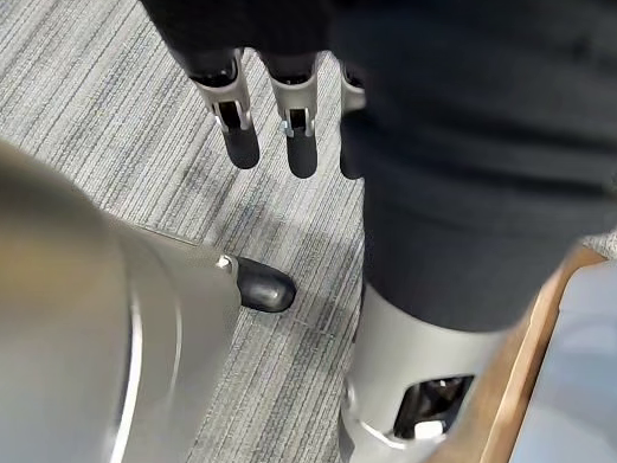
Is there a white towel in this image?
no
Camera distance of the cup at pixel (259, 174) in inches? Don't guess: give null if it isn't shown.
null
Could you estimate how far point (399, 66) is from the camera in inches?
2.2 inches
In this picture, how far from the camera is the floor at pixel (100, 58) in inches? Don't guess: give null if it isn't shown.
25.0 inches
